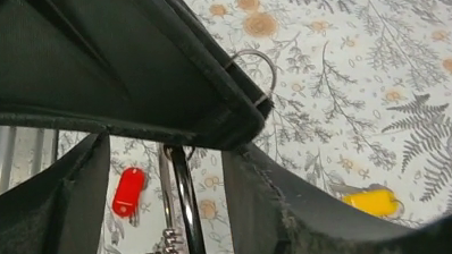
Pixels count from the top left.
### Someone named the side of the red key at (131, 186) that the yellow key at (375, 202) is on and got it right. Which side did they name, right or left?
Right

### If the arm picks up the red key at (131, 186) and sets it down on the yellow key at (375, 202), is its sideways motion in the image leftward?
No

